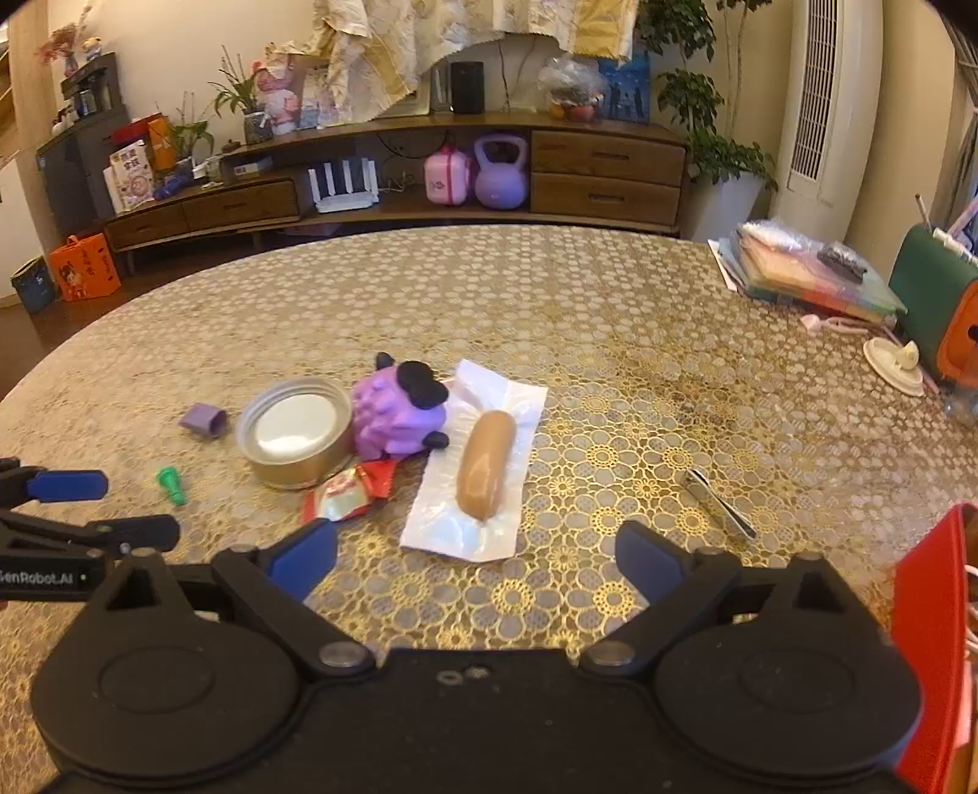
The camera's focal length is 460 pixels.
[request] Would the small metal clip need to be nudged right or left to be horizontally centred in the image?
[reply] left
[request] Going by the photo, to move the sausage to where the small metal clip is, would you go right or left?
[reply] right
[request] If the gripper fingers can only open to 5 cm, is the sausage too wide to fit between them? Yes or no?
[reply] no
